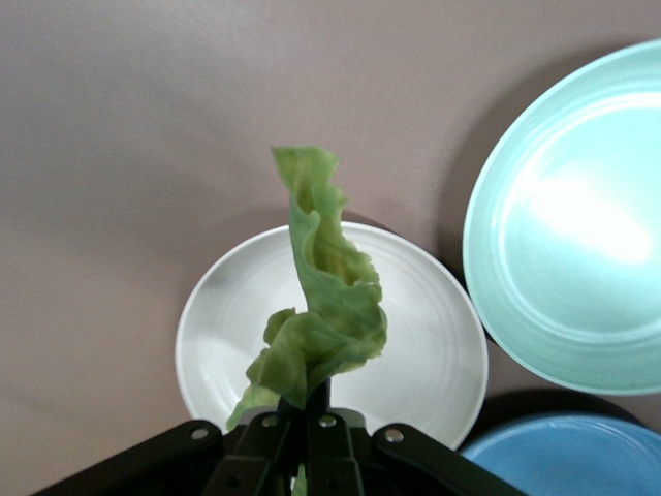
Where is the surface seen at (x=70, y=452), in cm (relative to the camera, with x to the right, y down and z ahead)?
(-21.2, 16.1, 32.0)

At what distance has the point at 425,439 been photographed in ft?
0.357

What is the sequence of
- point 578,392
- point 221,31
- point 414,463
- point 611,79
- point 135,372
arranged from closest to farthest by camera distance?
point 414,463 → point 611,79 → point 221,31 → point 578,392 → point 135,372

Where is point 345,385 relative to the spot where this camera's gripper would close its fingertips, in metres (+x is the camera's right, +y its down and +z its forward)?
(0.018, 0.031, 0.114)

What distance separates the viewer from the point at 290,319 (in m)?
0.124

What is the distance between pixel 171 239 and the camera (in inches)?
10.45

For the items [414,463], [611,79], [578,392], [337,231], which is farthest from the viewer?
[578,392]

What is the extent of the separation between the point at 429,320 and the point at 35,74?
289mm

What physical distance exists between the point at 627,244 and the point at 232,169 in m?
0.244

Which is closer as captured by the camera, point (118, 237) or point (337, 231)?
point (337, 231)

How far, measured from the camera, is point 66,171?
258 mm

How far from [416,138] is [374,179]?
0.034 meters

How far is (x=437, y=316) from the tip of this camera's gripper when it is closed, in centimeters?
11.9

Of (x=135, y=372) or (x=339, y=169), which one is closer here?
(x=339, y=169)

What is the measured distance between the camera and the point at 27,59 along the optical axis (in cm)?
24.2

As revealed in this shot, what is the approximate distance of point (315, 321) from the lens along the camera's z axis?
123 mm

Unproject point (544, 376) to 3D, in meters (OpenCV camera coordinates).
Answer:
(0.128, 0.076, 0.242)

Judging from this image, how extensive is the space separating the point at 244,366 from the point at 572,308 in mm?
217

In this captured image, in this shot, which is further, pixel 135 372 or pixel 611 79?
pixel 135 372

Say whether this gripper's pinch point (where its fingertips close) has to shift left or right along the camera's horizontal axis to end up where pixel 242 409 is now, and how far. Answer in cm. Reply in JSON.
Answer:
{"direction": "left", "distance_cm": 2.0}

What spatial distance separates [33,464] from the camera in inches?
12.83

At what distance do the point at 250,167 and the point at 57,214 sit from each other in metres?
0.138

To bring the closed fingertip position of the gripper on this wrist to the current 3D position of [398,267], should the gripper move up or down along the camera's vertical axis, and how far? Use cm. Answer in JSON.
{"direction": "up", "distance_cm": 5.3}

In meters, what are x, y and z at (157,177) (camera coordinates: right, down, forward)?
(-0.113, -0.048, 0.255)

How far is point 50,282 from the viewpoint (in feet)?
0.921

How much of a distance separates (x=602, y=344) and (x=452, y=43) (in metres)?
0.205

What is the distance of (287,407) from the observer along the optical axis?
12.8cm
